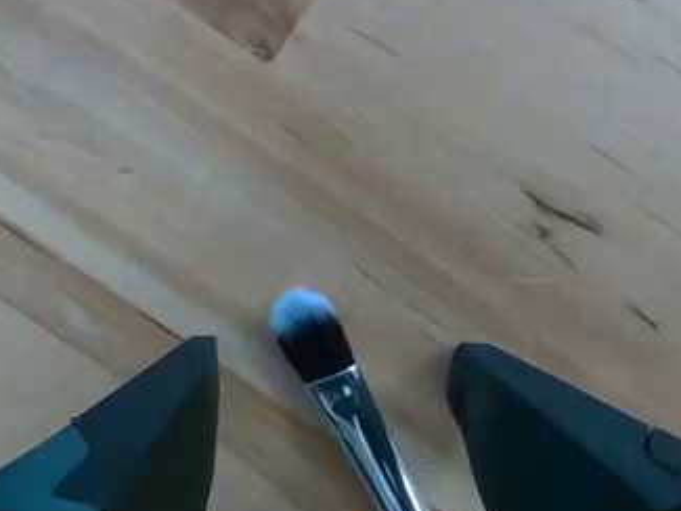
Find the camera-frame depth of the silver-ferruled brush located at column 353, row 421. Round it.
4 in

